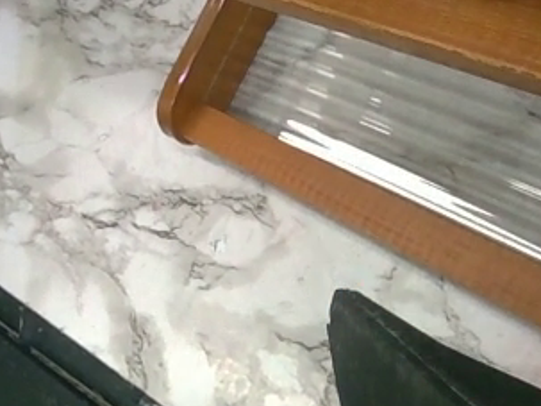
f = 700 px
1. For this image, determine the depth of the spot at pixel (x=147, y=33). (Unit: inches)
approx. 16.5 in
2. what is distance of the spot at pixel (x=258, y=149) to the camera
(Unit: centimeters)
approx. 33.1 cm
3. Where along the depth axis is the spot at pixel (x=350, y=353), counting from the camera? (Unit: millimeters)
approx. 135 mm
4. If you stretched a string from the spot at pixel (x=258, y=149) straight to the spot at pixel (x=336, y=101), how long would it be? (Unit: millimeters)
approx. 46 mm
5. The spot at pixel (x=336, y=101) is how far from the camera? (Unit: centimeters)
approx. 34.3 cm
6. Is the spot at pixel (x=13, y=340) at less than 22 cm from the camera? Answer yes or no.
no
